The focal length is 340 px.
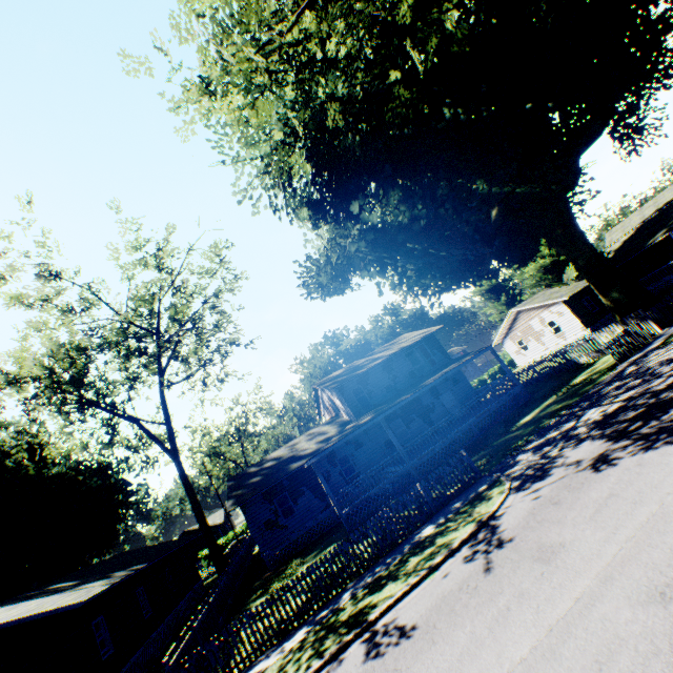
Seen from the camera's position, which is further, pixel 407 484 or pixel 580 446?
pixel 407 484

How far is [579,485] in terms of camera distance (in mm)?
8805

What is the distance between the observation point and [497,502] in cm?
1063

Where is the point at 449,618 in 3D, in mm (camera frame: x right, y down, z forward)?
(2359, 5893, 7023)

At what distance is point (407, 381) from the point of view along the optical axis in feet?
91.5

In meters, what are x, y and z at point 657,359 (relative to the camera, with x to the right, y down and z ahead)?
(13.91, 0.98, 14.57)

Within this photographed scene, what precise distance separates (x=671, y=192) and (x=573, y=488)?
62607 mm

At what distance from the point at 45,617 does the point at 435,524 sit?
15.8 metres

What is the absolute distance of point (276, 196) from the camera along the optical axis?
2105cm

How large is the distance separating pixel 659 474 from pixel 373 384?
20.5 meters

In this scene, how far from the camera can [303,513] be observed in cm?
2291

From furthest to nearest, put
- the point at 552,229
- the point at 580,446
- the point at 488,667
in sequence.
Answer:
the point at 552,229, the point at 580,446, the point at 488,667

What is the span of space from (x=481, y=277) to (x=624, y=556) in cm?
1614

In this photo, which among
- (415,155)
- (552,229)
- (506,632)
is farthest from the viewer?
(552,229)

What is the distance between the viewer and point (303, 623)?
10.9 metres

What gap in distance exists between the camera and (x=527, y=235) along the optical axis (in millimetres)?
27031

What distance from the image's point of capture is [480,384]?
50750 millimetres

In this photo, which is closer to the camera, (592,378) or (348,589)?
(348,589)

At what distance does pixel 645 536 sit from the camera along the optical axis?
5930 mm

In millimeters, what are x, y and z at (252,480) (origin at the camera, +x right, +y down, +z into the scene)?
(-6114, 10497, 24609)

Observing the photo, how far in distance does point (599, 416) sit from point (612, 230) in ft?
198

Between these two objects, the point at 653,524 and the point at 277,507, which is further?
the point at 277,507

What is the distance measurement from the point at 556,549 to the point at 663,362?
11.6 m
